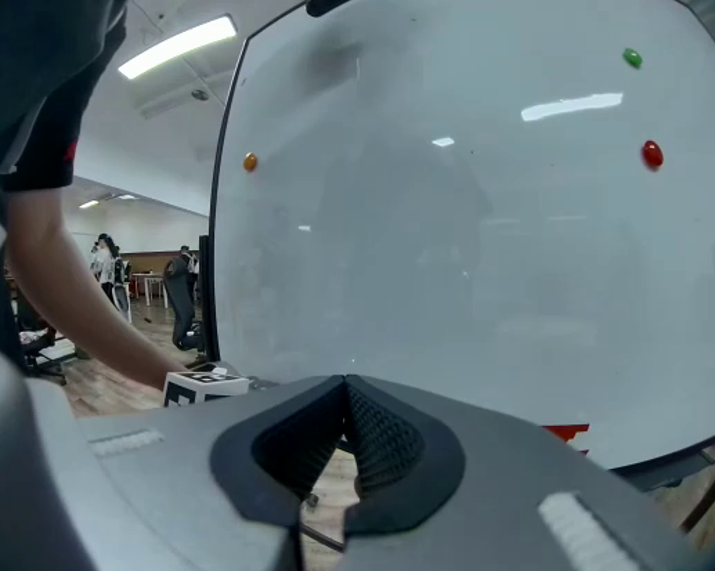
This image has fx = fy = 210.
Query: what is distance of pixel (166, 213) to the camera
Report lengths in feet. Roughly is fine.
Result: 10 ft
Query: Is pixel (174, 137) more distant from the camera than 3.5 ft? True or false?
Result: true
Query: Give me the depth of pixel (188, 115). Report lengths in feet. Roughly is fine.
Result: 7 ft
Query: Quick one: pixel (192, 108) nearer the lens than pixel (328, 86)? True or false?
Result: false
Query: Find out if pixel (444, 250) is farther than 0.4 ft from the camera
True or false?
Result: true
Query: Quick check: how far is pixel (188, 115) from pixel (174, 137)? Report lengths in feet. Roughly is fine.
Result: 2 ft
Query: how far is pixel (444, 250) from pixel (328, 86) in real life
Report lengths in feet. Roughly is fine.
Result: 1 ft
